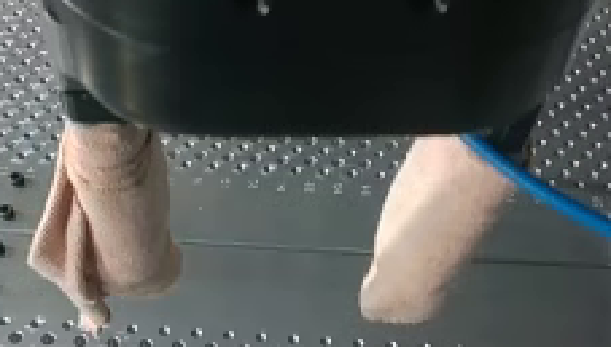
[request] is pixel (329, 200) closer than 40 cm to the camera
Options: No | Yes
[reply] No
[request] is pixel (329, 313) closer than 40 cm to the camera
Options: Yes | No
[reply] No
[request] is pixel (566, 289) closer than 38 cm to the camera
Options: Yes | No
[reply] No
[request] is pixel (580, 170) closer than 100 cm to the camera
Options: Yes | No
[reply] Yes
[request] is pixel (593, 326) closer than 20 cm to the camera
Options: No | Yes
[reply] No
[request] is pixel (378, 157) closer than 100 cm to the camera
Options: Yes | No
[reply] Yes
